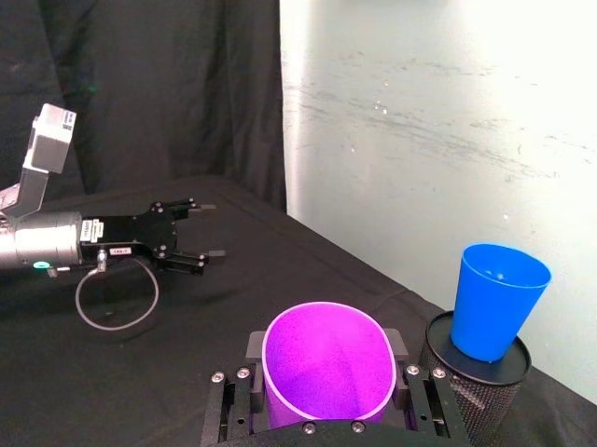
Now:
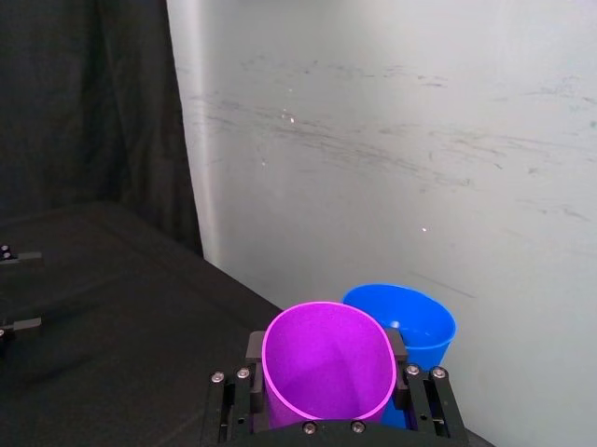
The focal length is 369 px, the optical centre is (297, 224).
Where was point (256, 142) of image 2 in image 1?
[347, 129]
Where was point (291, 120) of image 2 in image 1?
[384, 111]
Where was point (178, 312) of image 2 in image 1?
[295, 265]
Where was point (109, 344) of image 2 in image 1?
[247, 282]
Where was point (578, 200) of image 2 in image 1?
out of view
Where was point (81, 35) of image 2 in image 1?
[210, 33]
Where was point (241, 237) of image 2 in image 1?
[322, 215]
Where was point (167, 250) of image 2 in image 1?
[276, 218]
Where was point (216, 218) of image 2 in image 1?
[300, 197]
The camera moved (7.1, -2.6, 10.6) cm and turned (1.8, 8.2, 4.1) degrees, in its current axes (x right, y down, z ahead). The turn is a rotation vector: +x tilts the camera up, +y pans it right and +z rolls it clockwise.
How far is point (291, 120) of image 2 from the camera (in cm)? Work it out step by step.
In image 1: (384, 111)
Lens distortion: small
With the camera's turn undone = (384, 111) rotated by (-1.8, -8.2, -4.1) degrees = (322, 122)
Shift in x = 322 - 291 = 31 px
Pixels from centre = 322 - 297 = 25 px
Depth = (focal length * move right - pixels from centre * move ahead) / shift = (369 * 7.1 - 25 * 10.6) / 31 = (2619.9 - 265) / 31 = 2354.9 / 31 = 76.0 cm
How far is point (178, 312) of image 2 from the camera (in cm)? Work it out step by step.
In image 1: (295, 265)
Lens distortion: small
With the camera's turn undone = (295, 265) rotated by (-1.8, -8.2, -4.1) degrees = (245, 279)
Shift in x = 245 - 178 = 67 px
Pixels from centre = 245 - 297 = -52 px
Depth = (focal length * move right - pixels from centre * move ahead) / shift = (369 * 7.1 - (-52) * 10.6) / 67 = (2619.9 - (-551.2)) / 67 = 3171.1 / 67 = 47.3 cm
